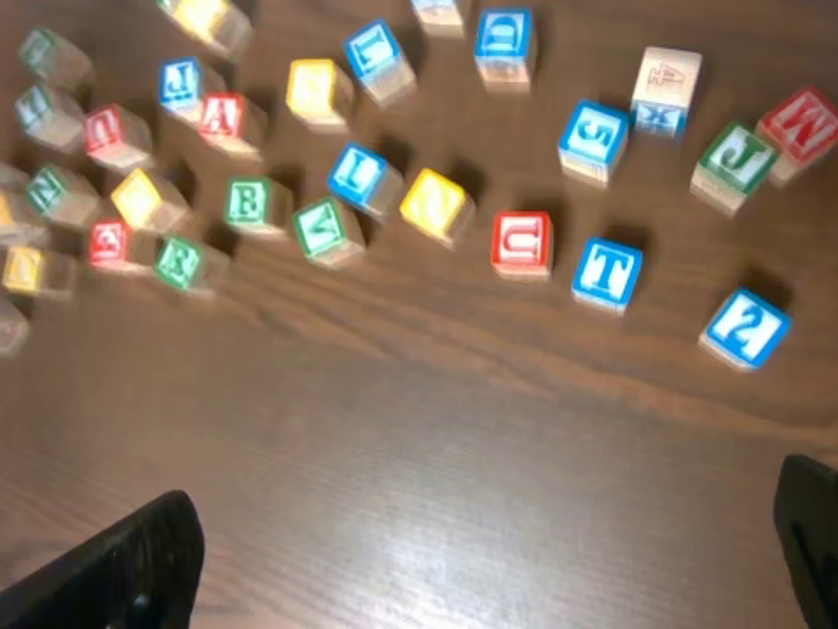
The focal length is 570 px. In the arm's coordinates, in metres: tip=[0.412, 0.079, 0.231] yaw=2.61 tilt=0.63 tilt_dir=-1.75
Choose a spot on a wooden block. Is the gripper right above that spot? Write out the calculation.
Wooden block: pixel (735, 165)
Going straight down, the gripper lands at: (569, 437)
Offset right in the picture: about 0.090 m
Offset up in the picture: about 0.140 m
Picture right, in the arm's axes = (cos(yaw), sin(yaw)) = (cos(2.61), sin(2.61)) = (-0.862, 0.507)
Picture up, in the arm's axes = (-sin(yaw), cos(yaw)) = (-0.507, -0.862)
Move = offset right * picture right + offset up * picture up = 0.090 * (-0.862, 0.507) + 0.140 * (-0.507, -0.862) = (-0.149, -0.075) m
Goal = tip + move = (0.412, 0.079) + (-0.149, -0.075) = (0.263, 0.004) m
Distance to move = sqrt((-0.149)^2 + (-0.075)^2) = 0.167 m
Lined up (within 0.02 m)? 0.167 >= 0.02, so no
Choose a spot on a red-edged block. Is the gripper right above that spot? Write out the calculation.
Red-edged block: pixel (521, 228)
Going straight down, the gripper lands at: (569, 437)
Offset right in the picture: about -0.022 m
Offset up in the picture: about 0.114 m
Picture right, in the arm's axes = (cos(yaw), sin(yaw)) = (cos(2.61), sin(2.61)) = (-0.862, 0.507)
Picture up, in the arm's axes = (-sin(yaw), cos(yaw)) = (-0.507, -0.862)
Move = offset right * picture right + offset up * picture up = -0.022 * (-0.862, 0.507) + 0.114 * (-0.507, -0.862) = (-0.039, -0.109) m
Goal = tip + move = (0.412, 0.079) + (-0.039, -0.109) = (0.373, -0.030) m
Distance to move = sqrt((-0.039)^2 + (-0.109)^2) = 0.116 m
Lined up (within 0.02 m)? 0.116 >= 0.02, so no
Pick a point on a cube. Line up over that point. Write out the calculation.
Cube: pixel (746, 331)
Going straight down, the gripper lands at: (569, 437)
Offset right in the picture: about 0.089 m
Offset up in the picture: about 0.055 m
Picture right, in the arm's axes = (cos(yaw), sin(yaw)) = (cos(2.61), sin(2.61)) = (-0.862, 0.507)
Picture up, in the arm's axes = (-sin(yaw), cos(yaw)) = (-0.507, -0.862)
Move = offset right * picture right + offset up * picture up = 0.089 * (-0.862, 0.507) + 0.055 * (-0.507, -0.862) = (-0.105, -0.002) m
Goal = tip + move = (0.412, 0.079) + (-0.105, -0.002) = (0.307, 0.077) m
Distance to move = sqrt((-0.105)^2 + (-0.002)^2) = 0.105 m
Already lined up (within 0.02 m)? 0.105 >= 0.02, so no
